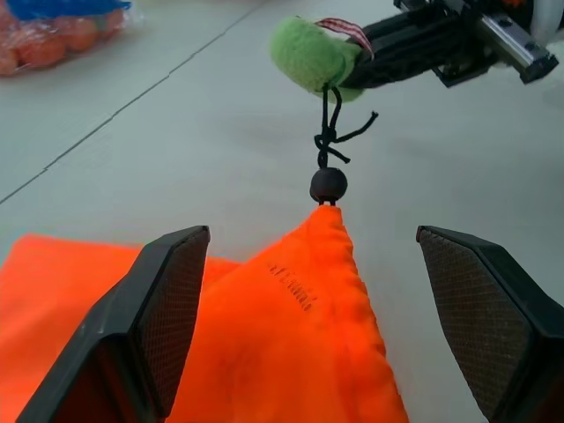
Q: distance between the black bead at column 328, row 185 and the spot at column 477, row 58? 123 mm
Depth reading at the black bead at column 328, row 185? 156 mm
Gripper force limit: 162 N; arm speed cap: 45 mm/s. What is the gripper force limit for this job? 162 N.
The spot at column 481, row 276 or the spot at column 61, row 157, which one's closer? the spot at column 481, row 276
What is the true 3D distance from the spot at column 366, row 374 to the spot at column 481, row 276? 53 mm
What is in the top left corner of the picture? It is a clear plastic bag holding round orange items.
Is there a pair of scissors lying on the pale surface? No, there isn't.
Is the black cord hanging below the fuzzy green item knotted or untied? Knotted.
